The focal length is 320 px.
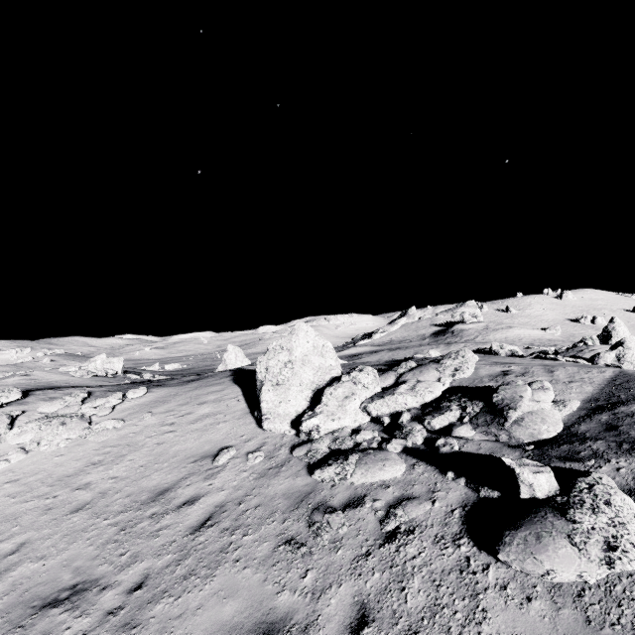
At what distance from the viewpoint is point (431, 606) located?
157 inches

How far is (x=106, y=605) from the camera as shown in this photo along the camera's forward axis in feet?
17.7

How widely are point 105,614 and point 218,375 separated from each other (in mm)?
14279

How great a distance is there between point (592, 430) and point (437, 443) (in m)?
3.00

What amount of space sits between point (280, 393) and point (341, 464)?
435 centimetres

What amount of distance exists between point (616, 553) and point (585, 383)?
668cm

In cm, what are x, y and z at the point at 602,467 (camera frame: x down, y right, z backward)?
(241, 458, -509)

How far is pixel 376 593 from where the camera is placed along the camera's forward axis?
4.32 metres

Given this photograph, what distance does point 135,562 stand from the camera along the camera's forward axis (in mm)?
6203

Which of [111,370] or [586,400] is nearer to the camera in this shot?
[586,400]

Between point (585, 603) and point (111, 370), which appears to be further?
point (111, 370)

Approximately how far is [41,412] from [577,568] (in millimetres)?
19440

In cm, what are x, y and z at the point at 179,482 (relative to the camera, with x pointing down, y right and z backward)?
(445, -373, -855)

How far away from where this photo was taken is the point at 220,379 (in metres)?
17.7

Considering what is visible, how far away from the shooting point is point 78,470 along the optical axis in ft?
33.5

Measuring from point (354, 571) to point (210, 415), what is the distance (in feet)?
30.2

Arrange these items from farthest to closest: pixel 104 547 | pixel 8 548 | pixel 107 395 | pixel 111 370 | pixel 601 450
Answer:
pixel 111 370
pixel 107 395
pixel 8 548
pixel 104 547
pixel 601 450

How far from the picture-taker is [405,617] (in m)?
3.95

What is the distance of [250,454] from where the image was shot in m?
8.97

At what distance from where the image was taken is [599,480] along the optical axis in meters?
4.60

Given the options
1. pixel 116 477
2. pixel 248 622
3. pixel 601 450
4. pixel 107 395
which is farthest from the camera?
pixel 107 395

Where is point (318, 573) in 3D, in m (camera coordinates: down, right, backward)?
(3.91, 0.02, -4.84)

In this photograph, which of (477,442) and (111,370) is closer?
(477,442)
